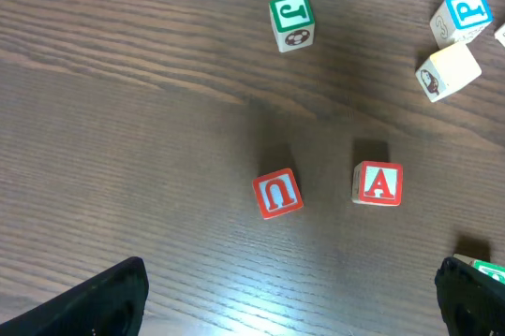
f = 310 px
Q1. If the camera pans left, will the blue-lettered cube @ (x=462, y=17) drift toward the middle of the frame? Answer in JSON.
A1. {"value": "no"}

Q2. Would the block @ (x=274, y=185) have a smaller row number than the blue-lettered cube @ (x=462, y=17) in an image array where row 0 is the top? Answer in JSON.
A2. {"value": "no"}

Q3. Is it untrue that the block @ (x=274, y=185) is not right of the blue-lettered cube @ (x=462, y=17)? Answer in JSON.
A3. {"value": "no"}

